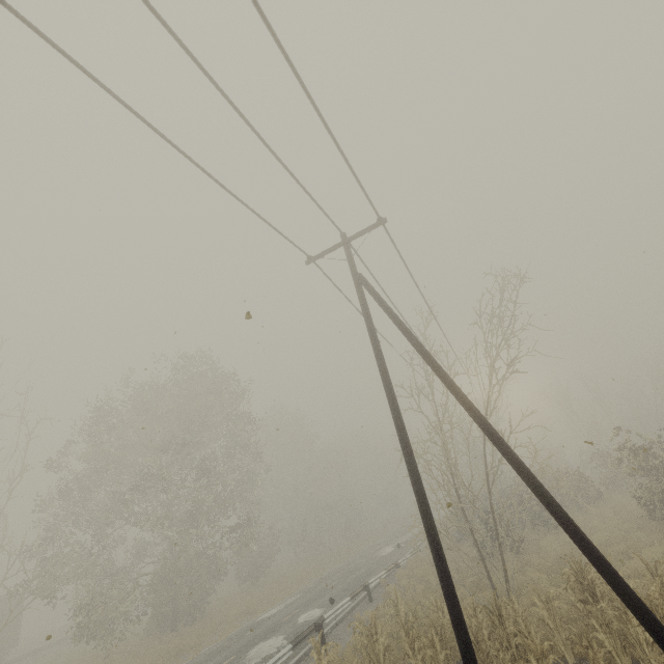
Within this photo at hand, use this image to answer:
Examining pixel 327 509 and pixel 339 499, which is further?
pixel 339 499

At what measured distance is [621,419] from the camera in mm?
32312

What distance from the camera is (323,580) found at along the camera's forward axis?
2447 centimetres

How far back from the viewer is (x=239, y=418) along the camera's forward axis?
87.7 ft

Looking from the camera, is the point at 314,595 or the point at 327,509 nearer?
the point at 314,595

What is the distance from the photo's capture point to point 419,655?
29.0 ft

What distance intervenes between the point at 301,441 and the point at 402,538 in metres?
17.6

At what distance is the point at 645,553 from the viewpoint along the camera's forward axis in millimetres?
12078

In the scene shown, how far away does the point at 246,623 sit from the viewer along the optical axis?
20266mm

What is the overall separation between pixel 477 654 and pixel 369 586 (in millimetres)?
11149

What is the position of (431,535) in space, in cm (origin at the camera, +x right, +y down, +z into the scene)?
(213, 438, 714)

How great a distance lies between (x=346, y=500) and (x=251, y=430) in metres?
25.7

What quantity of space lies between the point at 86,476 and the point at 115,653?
36.7 feet

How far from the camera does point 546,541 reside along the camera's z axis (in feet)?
55.2

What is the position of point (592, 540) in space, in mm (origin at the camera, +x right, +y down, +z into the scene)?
(12636, 10074, 16078)

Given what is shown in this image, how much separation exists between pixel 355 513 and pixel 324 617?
33.6m

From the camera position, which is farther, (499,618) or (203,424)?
(203,424)

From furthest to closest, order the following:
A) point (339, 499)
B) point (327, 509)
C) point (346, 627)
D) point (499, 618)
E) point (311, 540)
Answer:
1. point (339, 499)
2. point (327, 509)
3. point (311, 540)
4. point (346, 627)
5. point (499, 618)

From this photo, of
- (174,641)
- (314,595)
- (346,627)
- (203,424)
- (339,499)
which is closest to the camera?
(346,627)

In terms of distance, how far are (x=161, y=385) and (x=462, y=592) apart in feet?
78.9
